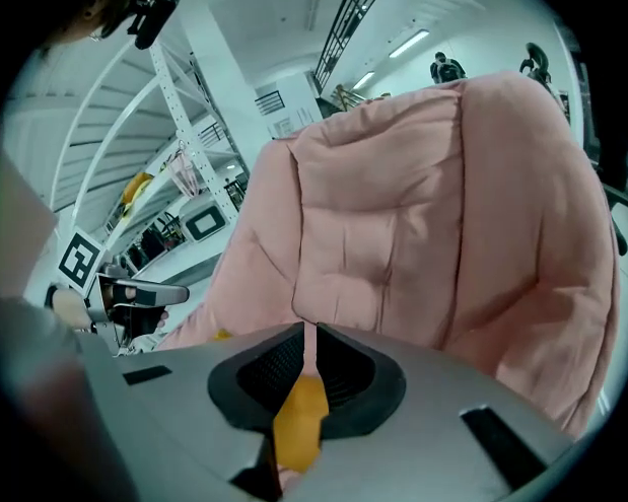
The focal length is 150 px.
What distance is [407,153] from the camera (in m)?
0.20

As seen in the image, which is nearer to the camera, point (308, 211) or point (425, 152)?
point (425, 152)

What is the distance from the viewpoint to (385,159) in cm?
22.0

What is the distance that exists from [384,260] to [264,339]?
0.819 feet

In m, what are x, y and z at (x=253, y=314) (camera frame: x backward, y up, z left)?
(-0.335, -0.153, 0.145)

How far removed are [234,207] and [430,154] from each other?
668mm

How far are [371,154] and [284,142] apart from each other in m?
0.28

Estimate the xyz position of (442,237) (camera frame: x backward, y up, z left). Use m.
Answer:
(-0.192, 0.020, -0.194)

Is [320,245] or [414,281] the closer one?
[414,281]

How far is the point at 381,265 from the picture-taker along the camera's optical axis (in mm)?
275

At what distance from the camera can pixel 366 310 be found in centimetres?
28.8

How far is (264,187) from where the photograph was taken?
370 millimetres

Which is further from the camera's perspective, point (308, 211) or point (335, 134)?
point (308, 211)

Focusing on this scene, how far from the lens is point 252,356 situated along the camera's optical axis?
62mm

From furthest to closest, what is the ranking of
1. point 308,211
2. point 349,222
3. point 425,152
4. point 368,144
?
1. point 308,211
2. point 349,222
3. point 368,144
4. point 425,152

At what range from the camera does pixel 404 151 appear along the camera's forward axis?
0.647 feet

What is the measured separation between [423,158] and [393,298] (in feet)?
0.80

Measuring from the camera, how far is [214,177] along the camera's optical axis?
0.52 meters

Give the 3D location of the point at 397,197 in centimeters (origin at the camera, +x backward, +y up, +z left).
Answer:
(-24.0, 9.3, -14.5)

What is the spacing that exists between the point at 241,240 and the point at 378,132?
0.38m

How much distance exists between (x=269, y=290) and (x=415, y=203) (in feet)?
1.20

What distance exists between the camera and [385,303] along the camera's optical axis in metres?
0.27

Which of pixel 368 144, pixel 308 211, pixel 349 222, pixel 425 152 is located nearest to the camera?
pixel 425 152
